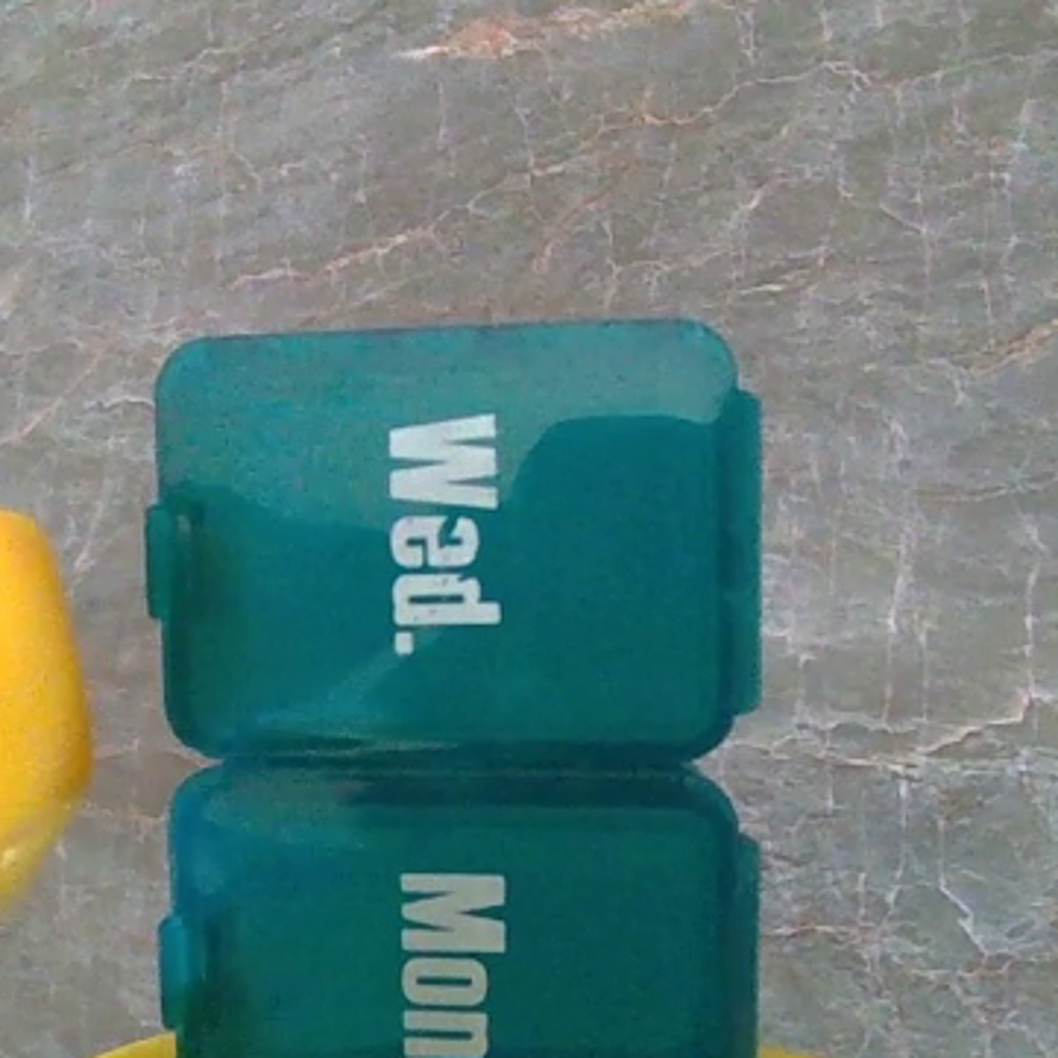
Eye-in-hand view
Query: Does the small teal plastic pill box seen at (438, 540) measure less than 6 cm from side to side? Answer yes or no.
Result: Yes.
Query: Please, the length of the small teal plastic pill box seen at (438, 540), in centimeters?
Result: 4.0 cm.
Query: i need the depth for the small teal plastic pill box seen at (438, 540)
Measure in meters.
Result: 0.074 m.
